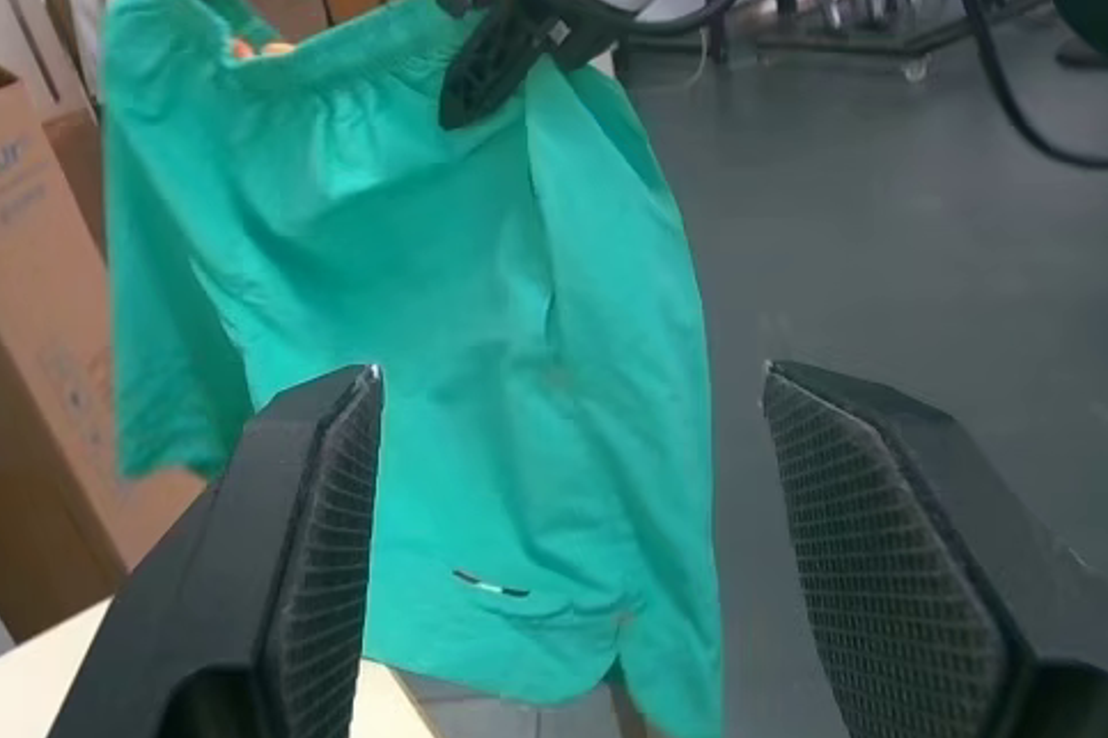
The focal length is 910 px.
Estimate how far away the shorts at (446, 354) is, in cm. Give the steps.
Real size ≈ 26.6 cm
Edge pixels: (116, 367), (707, 345)
Size in pixels = √((707 − 116)² + (367 − 345)²) = 591 px
Depth = focal length × real size / size in pixels = 910 × 26.6 / 591 = 41.0 cm
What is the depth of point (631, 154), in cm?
37.2
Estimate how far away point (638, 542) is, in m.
0.371
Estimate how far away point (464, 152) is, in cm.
38.1
